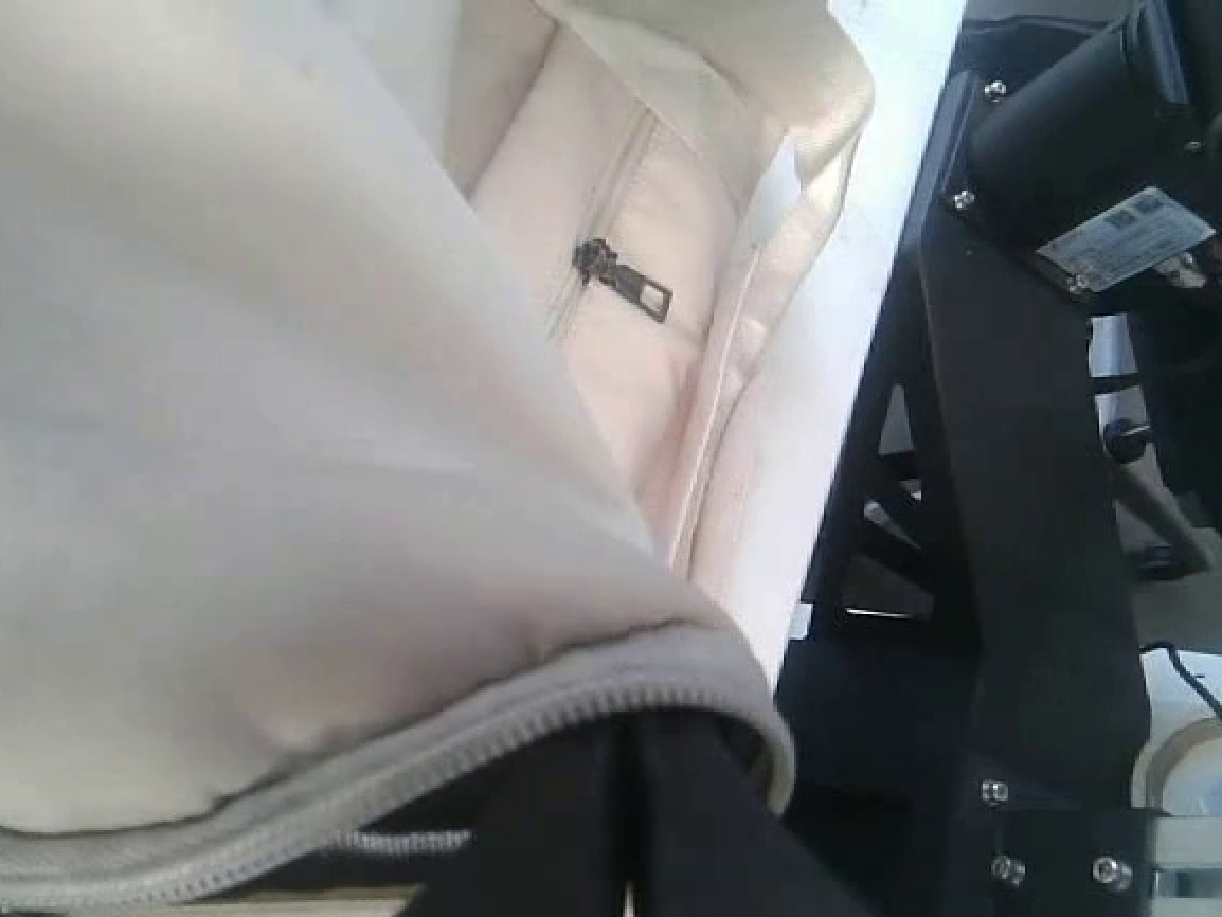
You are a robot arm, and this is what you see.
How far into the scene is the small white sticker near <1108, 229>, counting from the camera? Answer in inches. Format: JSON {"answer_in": 18.0}
